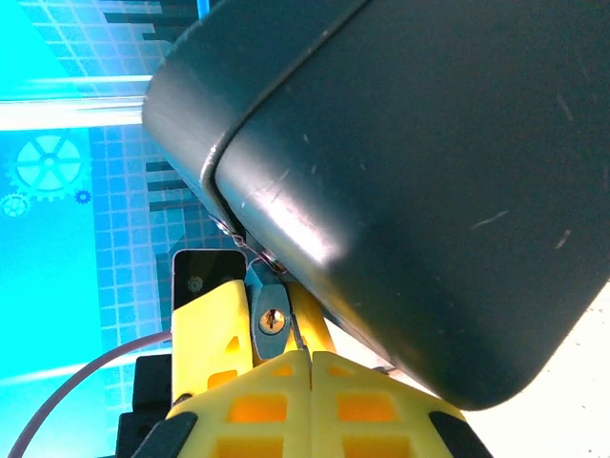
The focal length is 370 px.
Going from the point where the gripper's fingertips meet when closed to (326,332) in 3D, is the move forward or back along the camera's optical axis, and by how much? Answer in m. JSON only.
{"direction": "forward", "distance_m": 0.034}

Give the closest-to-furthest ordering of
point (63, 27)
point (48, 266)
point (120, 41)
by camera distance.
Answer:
1. point (63, 27)
2. point (120, 41)
3. point (48, 266)

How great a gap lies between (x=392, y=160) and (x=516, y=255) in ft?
0.079

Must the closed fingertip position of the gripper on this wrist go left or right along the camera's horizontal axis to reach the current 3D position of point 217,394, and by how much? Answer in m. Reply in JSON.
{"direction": "left", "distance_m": 0.018}

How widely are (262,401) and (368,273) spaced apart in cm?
3.6

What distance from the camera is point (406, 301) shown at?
0.183 feet

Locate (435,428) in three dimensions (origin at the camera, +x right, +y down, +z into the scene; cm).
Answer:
(2.0, 3.1, 5.8)

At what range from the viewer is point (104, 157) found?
75.8cm

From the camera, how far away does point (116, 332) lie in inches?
27.63

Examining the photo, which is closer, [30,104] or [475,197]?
[475,197]

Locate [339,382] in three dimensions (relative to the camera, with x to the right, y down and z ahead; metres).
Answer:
(0.007, 0.030, 0.074)

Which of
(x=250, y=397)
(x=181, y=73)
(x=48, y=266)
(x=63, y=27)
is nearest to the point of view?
(x=181, y=73)

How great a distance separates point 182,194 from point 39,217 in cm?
27.1

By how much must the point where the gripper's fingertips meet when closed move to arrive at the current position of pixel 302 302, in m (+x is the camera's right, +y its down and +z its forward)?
(-0.003, -0.012, 0.029)

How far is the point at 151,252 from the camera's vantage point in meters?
0.741

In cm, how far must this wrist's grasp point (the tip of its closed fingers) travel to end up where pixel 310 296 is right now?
3.6

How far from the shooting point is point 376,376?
7.6 centimetres

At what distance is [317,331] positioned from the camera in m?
0.123

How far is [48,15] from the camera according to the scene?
551 millimetres

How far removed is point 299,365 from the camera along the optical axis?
82 mm

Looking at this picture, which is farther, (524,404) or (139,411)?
(524,404)

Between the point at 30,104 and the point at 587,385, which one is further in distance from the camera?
the point at 30,104

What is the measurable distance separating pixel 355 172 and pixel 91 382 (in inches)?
31.24

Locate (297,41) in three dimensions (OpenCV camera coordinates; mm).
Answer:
(-1, -27, 52)

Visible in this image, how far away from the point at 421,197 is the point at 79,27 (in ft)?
2.348

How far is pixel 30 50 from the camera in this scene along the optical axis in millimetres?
607

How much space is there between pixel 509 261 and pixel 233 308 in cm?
8.4
